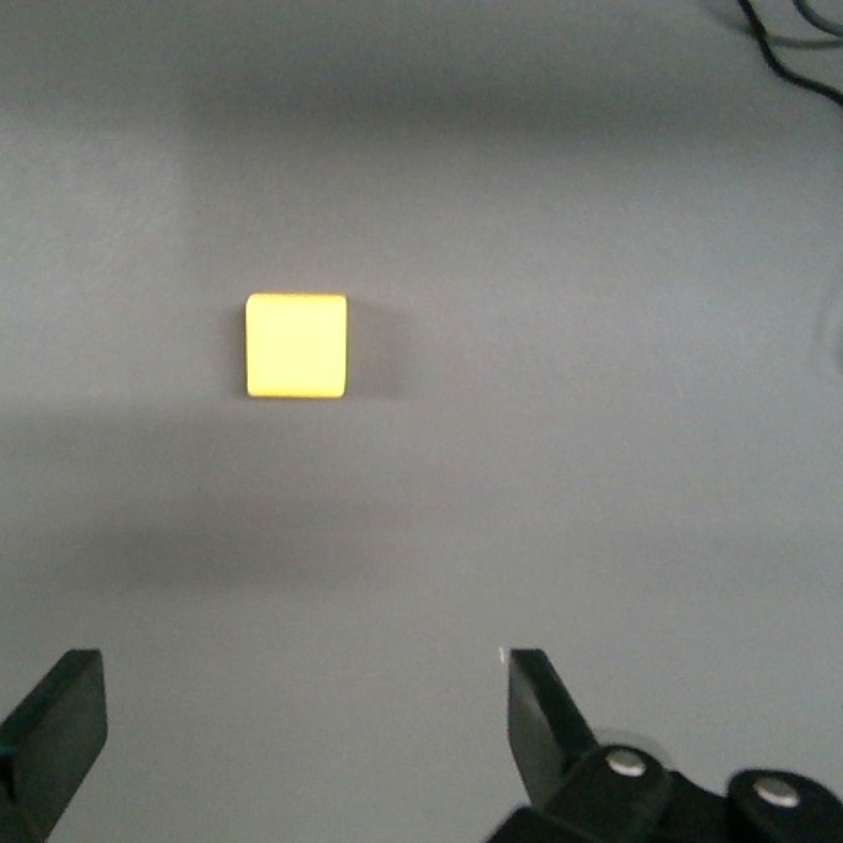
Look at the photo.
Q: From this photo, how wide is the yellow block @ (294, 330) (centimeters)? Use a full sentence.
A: To grasp the yellow block @ (294, 330), the gripper must open about 5.0 centimeters.
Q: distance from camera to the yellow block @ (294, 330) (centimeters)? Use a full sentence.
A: From the viewpoint of this photo, the yellow block @ (294, 330) is 35.2 centimeters away.
